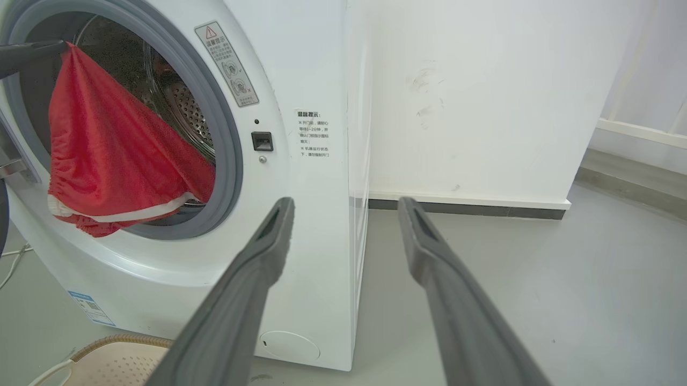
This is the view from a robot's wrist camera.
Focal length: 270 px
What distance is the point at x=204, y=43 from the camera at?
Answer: 257 mm.
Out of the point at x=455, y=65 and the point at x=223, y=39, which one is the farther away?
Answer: The point at x=455, y=65.
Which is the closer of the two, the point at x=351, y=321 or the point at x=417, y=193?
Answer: The point at x=351, y=321.
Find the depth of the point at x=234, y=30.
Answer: 243 mm.
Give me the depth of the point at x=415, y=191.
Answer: 955 mm.
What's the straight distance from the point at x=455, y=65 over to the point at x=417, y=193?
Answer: 427 mm.
